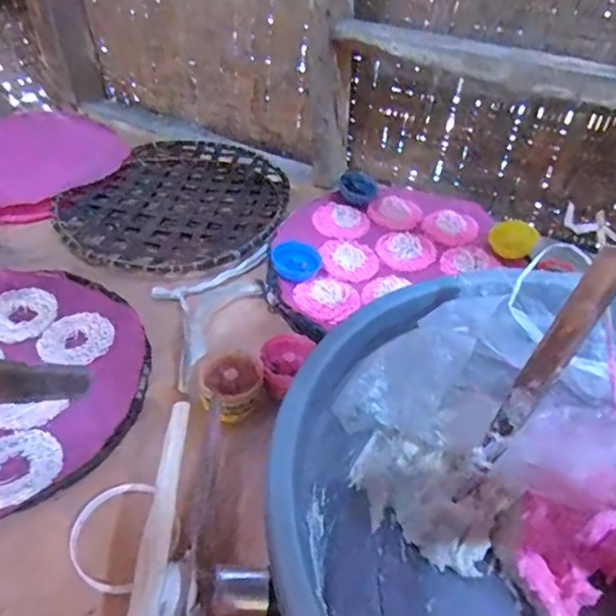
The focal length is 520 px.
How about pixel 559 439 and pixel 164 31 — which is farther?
pixel 164 31

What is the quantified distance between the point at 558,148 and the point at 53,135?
0.99m

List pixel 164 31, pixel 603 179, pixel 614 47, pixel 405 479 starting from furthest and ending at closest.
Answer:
pixel 164 31 > pixel 603 179 > pixel 614 47 > pixel 405 479

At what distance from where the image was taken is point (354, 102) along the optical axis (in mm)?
1014

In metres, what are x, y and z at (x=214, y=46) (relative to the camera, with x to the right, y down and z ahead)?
(-0.191, -0.535, 1.069)

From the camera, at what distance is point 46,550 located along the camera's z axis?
42.8cm

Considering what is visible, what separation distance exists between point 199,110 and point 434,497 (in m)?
1.00

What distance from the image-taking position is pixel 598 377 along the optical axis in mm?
429

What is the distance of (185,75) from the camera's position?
114.3 cm

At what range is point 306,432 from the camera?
0.35m

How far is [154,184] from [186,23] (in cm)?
44.4

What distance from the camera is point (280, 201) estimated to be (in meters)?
0.84

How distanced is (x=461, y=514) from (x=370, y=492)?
0.281ft

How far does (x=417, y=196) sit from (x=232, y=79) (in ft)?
1.78

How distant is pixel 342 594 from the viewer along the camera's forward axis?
0.41 m

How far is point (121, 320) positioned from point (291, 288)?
20.6 centimetres

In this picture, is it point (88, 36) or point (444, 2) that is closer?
point (444, 2)

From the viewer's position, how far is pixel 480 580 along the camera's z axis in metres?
0.43

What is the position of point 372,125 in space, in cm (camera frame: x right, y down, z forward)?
(12.2, -34.7, 99.2)

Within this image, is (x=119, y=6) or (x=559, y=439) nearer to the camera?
(x=559, y=439)

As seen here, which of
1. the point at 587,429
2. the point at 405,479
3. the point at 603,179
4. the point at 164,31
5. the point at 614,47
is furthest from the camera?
the point at 164,31

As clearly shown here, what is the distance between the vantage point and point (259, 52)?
1043mm

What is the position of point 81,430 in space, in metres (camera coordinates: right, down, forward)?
(-0.220, 0.119, 0.508)
